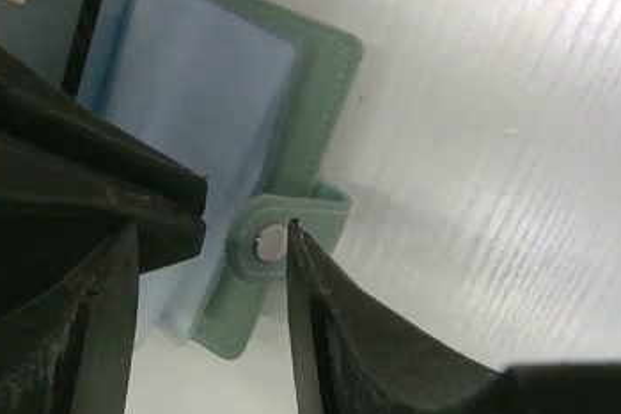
Operator: Should the operator aim the camera further right or left to frame the dark grey credit card at (34, 0) in the middle?
Options: right | left
Robot: left
Operator: Which side of the dark grey credit card at (34, 0) would you tap to send it away from the middle of the picture, right or left?
Options: right | left
Robot: right
